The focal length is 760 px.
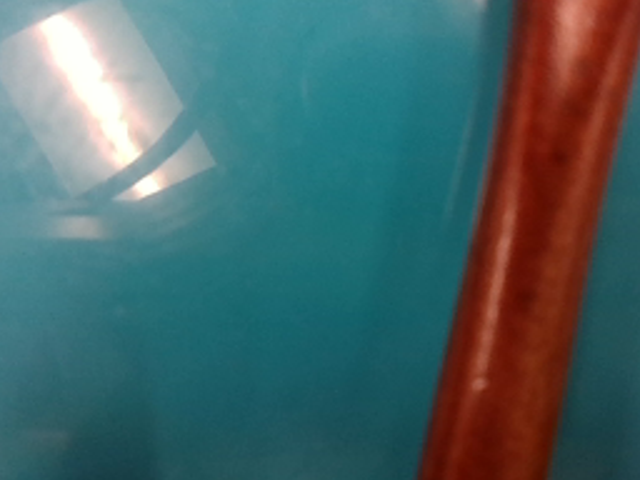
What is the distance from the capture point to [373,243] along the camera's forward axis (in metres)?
0.060

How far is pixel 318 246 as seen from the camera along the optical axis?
2.38 inches

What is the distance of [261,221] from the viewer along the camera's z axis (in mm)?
60

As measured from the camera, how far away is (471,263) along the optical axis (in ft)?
0.178

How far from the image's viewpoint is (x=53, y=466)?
0.065 m

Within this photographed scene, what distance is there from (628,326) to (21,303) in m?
0.048

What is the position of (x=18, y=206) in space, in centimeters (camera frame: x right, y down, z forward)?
(-2.4, -0.3, 6.1)

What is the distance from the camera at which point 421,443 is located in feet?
0.204

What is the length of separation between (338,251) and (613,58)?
0.024 m

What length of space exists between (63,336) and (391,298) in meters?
0.027

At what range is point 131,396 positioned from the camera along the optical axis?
0.064 meters

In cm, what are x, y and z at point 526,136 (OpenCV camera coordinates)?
(1.4, -0.7, 5.1)

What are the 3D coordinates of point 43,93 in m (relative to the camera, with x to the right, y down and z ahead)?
(-0.021, -0.011, 0.060)

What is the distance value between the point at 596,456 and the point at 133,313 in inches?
1.55

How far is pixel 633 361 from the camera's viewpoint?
0.199 feet

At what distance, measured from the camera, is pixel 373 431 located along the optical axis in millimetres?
62

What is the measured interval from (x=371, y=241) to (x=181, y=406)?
0.068 ft
